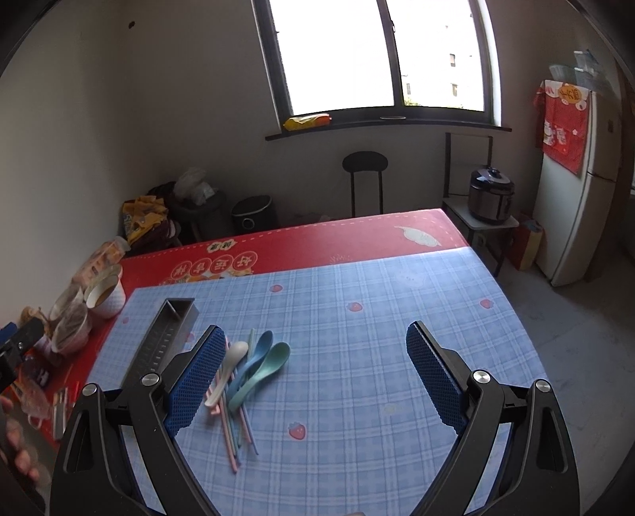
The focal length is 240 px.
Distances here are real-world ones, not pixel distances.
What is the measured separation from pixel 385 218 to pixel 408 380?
48.8 cm

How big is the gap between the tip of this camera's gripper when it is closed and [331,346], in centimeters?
28.9

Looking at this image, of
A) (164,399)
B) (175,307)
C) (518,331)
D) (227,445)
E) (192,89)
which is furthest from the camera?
(192,89)

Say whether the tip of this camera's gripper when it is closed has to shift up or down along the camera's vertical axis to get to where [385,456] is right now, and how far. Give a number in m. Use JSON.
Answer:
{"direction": "down", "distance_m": 0.215}

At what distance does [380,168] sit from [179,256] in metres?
1.038

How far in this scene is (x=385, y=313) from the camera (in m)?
0.431

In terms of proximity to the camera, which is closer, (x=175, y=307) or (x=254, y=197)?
(x=175, y=307)

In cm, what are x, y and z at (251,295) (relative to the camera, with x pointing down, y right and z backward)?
(7.1, -13.7, -52.9)

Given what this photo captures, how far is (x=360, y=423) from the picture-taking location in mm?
283

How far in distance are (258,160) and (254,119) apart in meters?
0.240

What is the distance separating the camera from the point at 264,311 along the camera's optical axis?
19.17 inches

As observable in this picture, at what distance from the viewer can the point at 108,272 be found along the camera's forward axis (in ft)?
2.255

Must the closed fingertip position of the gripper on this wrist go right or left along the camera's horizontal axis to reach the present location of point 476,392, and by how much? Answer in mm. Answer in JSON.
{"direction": "right", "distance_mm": 53}

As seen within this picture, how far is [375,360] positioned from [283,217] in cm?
122.5

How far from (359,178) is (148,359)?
1274mm

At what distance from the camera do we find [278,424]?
29.9 centimetres

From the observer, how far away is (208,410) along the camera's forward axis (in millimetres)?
323

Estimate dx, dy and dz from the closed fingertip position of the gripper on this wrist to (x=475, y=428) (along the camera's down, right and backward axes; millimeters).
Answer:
(9, 43, 85)

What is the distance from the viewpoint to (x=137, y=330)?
490 millimetres

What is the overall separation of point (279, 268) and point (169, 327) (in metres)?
0.305

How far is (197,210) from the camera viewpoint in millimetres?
1146

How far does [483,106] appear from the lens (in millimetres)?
1086

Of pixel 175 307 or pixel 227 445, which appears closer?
pixel 227 445

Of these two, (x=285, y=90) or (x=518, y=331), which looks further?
(x=285, y=90)

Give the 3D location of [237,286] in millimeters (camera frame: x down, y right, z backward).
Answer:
(55, -179, -562)

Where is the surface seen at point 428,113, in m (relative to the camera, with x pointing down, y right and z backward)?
(-0.918, 0.701, -1.172)

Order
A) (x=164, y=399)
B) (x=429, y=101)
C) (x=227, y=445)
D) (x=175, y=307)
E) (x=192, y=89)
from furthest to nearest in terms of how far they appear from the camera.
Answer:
(x=429, y=101) → (x=192, y=89) → (x=175, y=307) → (x=227, y=445) → (x=164, y=399)
